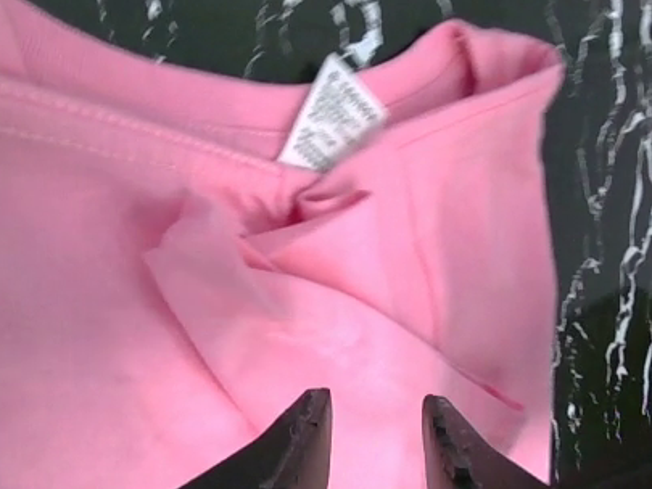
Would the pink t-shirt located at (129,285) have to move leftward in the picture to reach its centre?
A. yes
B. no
B
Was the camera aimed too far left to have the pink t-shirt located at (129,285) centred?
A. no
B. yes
A
